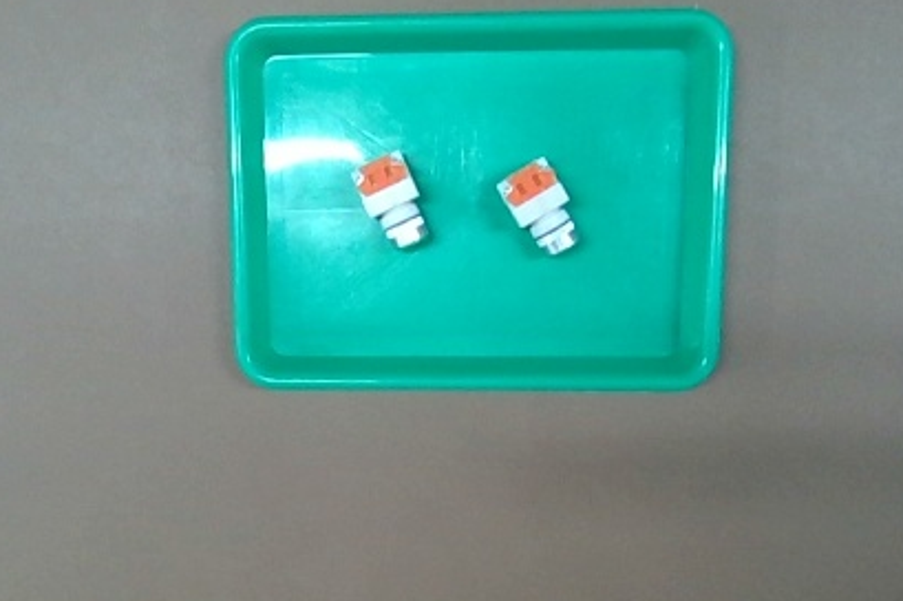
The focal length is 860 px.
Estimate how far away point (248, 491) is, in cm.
64.9
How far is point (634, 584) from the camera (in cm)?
64.6
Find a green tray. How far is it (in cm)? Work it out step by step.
Pixel: (614, 96)
Opposite edges: (235, 199), (725, 199)
Size in pixels = 725 - 235 = 490 px
Actual size: about 33.3 cm
Distance from the camera = focal length * actual size / size in pixels = 860 * 33.3 / 490 = 58.4 cm
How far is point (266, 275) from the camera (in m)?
0.62
